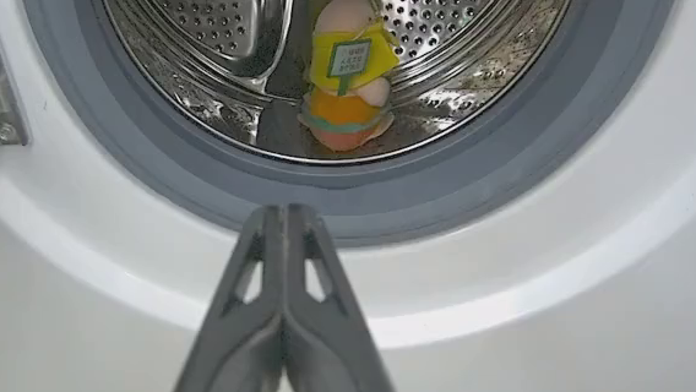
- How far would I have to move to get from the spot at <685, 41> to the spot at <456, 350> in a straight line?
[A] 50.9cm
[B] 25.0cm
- B
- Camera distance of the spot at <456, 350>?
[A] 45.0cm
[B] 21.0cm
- A
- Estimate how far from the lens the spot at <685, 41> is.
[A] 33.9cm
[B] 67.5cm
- A
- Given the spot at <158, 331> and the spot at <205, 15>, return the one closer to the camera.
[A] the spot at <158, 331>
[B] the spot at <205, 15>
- A
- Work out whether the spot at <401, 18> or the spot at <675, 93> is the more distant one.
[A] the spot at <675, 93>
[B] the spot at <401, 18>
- B
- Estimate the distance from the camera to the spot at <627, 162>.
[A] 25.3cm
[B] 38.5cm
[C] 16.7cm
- B
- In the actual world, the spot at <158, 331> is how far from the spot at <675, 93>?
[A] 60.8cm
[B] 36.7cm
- B
